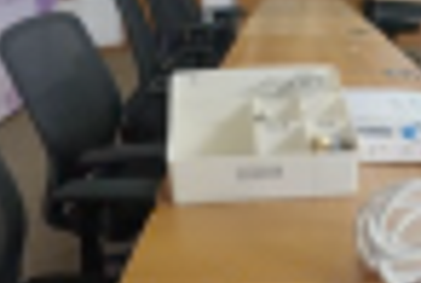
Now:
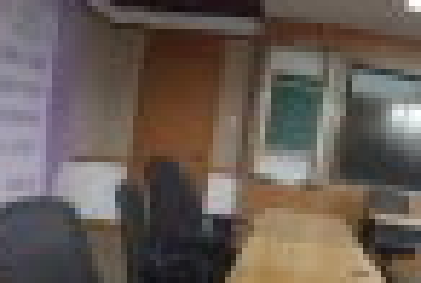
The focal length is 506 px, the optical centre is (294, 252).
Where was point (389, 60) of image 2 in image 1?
out of view
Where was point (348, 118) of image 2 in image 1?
out of view
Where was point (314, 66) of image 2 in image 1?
out of view
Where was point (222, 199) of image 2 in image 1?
out of view
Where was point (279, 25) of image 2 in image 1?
out of view
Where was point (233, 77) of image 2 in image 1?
out of view
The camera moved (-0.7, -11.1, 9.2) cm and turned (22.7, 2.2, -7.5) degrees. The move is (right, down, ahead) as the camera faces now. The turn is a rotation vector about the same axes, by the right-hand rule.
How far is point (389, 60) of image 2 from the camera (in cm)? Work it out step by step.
In image 1: out of view, so can't triangulate
Depth ≈ 528.3 cm
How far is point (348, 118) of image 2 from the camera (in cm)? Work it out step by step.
In image 1: out of view, so can't triangulate
Depth ≈ 541.7 cm
